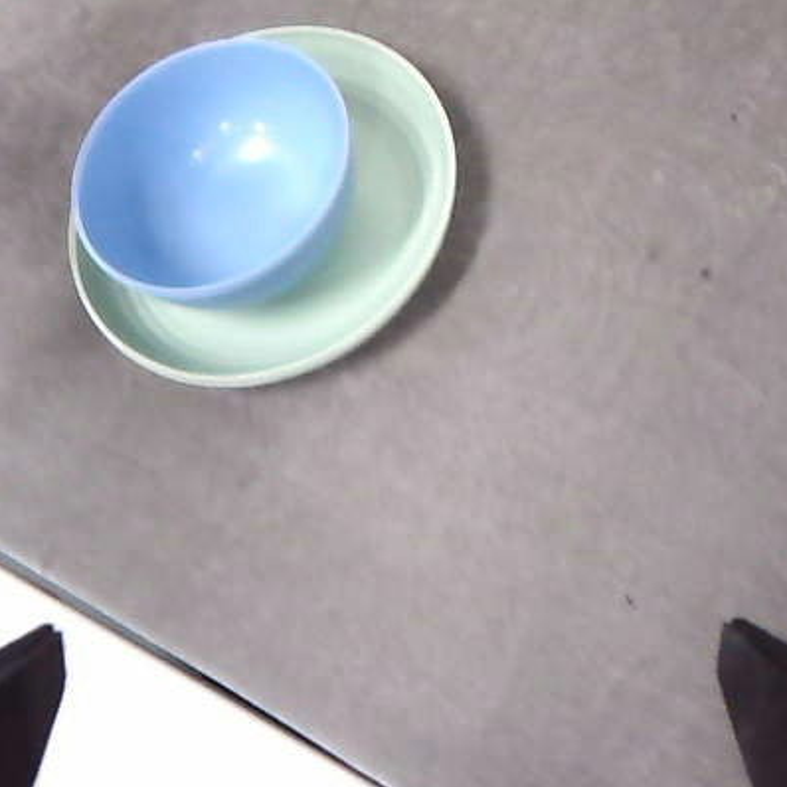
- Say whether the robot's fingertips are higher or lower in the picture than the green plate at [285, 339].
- In the picture, the robot's fingertips appear lower than the green plate at [285, 339].
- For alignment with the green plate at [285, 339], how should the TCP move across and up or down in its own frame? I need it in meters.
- Move 0.051 meters left and 0.039 meters down.
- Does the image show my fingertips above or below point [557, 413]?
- In the image, the fingertips are below point [557, 413].
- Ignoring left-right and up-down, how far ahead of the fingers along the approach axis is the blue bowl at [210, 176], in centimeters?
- The blue bowl at [210, 176] is 37.5 centimeters ahead.
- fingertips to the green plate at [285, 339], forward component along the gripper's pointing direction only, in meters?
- Roughly 0.310 meters ahead of the tips.
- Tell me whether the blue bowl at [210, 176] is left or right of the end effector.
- Left.
